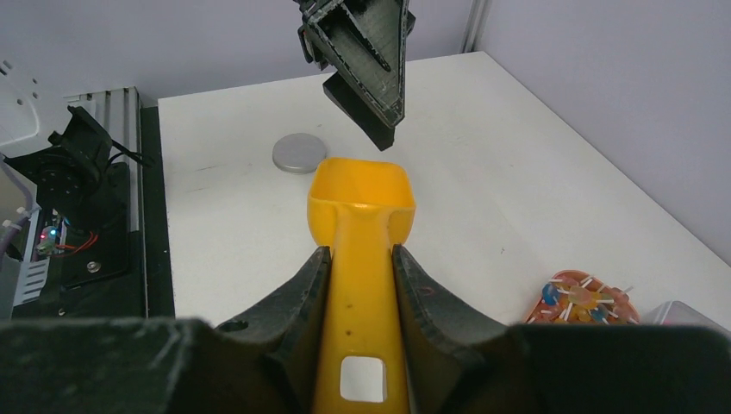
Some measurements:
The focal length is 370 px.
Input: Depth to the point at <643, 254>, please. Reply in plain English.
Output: Estimated at 51.2 centimeters.
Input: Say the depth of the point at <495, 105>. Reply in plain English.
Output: It's roughly 72.3 centimeters from the lens.
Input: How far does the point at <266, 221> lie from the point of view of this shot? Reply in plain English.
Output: Maybe 50.6 centimeters.
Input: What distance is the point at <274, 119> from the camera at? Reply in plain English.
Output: The point at <274, 119> sits about 65.1 centimeters away.
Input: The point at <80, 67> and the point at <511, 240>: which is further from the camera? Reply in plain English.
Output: The farther one is the point at <80, 67>.
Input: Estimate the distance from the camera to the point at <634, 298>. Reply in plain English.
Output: The point at <634, 298> sits about 46.6 centimeters away.
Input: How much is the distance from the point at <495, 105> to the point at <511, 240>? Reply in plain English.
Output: Roughly 32.6 centimeters.
